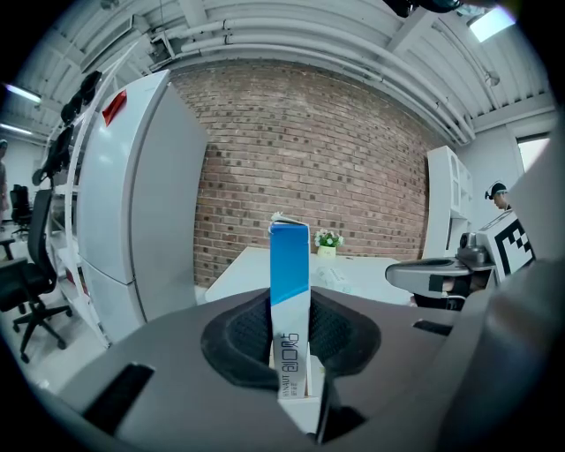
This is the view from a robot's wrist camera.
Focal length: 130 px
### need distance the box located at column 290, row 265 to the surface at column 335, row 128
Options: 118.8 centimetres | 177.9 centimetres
118.8 centimetres

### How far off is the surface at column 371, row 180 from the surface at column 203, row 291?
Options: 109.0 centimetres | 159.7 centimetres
159.7 centimetres

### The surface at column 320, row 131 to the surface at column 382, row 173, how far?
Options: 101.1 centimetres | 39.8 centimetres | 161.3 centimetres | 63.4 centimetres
63.4 centimetres

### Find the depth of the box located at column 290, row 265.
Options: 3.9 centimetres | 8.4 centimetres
8.4 centimetres

